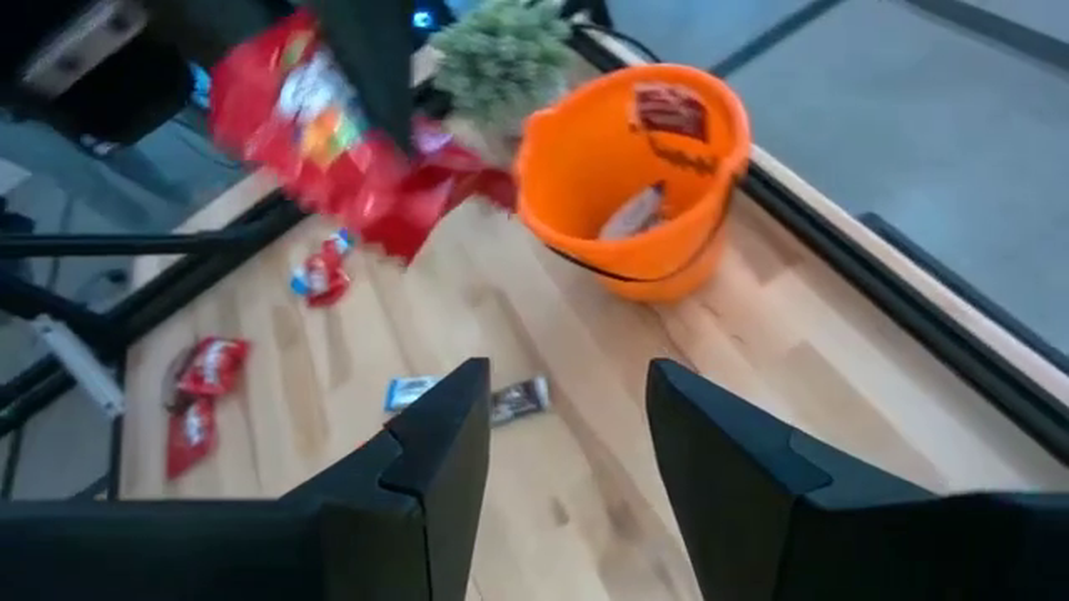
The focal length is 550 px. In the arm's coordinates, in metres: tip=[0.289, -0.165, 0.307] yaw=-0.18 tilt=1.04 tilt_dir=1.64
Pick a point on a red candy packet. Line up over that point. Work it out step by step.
Red candy packet: pixel (288, 117)
Spot straight below the gripper: (741, 593)
Gap right in the picture ≈ -0.040 m
Gap up in the picture ≈ 0.041 m
Picture right, in the arm's axes = (cos(yaw), sin(yaw)) = (cos(-0.18), sin(-0.18)) = (0.984, -0.179)
Picture up, in the arm's axes = (-sin(yaw), cos(yaw)) = (0.179, 0.984)
Move = gap right * picture right + gap up * picture up = -0.040 * (0.984, -0.179) + 0.041 * (0.179, 0.984) = (-0.032, 0.048) m
Goal = tip + move = (0.289, -0.165) + (-0.032, 0.048) = (0.257, -0.117) m
Distance to move = sqrt((-0.032)^2 + 0.048^2) = 0.058 m
Already lined up (within 0.02 m)? 0.058 >= 0.02, so no
